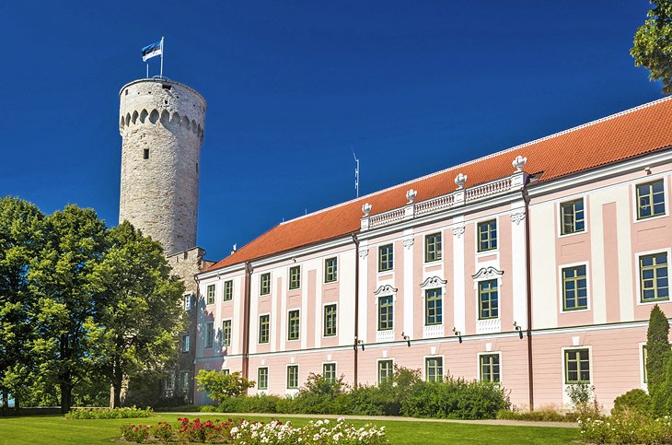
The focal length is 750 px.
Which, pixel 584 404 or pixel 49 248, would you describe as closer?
pixel 584 404

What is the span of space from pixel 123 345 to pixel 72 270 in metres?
6.13

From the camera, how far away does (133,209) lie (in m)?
58.8

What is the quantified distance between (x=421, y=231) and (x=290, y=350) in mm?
12221

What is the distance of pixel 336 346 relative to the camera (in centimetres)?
4109

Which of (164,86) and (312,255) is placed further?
(164,86)

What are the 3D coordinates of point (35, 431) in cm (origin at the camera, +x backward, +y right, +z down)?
(-2342, -939, 653)

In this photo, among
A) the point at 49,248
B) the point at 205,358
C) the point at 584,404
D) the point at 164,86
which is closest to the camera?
the point at 584,404

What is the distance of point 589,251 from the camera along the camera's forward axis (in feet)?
97.7

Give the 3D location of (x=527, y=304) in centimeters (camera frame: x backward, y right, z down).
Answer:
(-3145, 801, 344)

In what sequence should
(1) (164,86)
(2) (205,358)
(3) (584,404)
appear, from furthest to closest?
(1) (164,86)
(2) (205,358)
(3) (584,404)

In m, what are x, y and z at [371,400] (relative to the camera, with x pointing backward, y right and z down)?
(-33.56, 1.59, 7.95)

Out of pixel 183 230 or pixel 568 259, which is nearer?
pixel 568 259

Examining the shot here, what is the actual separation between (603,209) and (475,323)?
771cm

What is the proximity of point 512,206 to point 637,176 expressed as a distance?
228 inches

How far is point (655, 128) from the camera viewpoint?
101 ft

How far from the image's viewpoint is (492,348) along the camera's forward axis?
107 ft

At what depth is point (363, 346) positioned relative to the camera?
39.3 metres

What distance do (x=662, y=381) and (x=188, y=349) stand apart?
36656 mm

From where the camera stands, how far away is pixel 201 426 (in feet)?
65.5

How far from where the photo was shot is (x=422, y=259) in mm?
36844

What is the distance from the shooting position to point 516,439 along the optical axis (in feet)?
63.4

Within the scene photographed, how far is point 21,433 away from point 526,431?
49.3 ft
